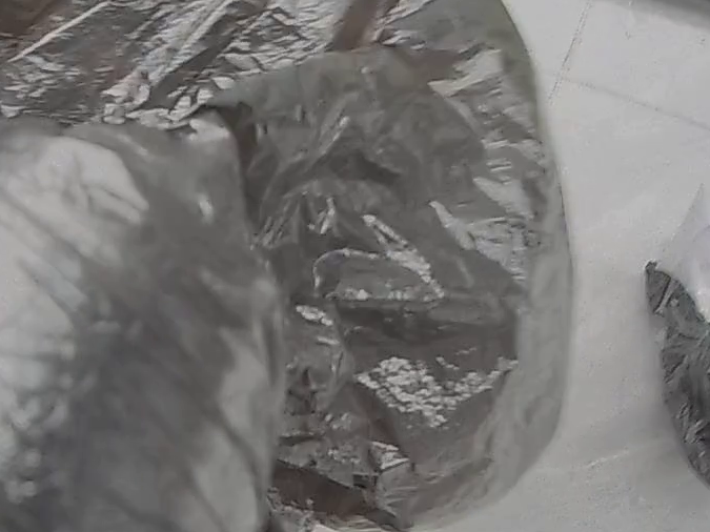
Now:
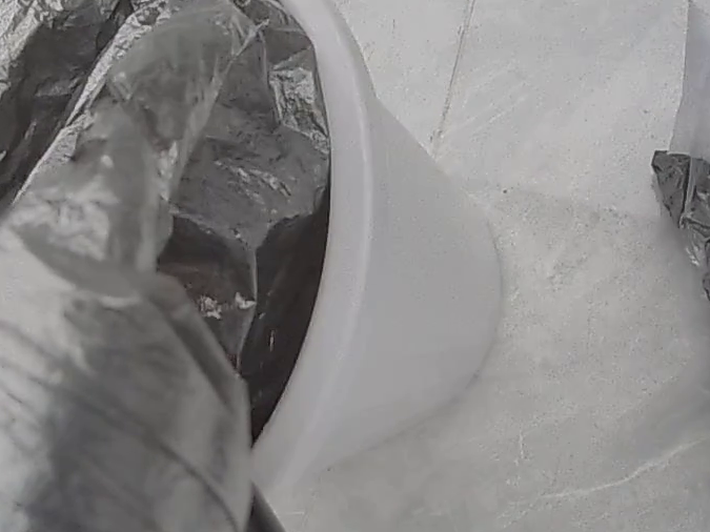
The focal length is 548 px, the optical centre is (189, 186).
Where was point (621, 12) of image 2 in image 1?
[647, 155]
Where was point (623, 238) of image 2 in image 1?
[612, 310]
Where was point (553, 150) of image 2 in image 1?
[578, 240]
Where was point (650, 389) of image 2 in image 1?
[610, 410]
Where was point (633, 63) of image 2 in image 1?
[646, 194]
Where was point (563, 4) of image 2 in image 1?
[609, 137]
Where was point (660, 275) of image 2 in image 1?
[630, 339]
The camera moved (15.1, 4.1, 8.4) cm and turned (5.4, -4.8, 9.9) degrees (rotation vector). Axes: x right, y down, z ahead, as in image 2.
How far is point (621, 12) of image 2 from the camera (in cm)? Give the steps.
Match in image 1: (647, 155)
Lens distortion: too large to triangulate
Depth: about 25.8 cm
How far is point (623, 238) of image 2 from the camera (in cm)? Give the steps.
Match in image 1: (612, 310)
Lens distortion: too large to triangulate
Depth: about 24.1 cm
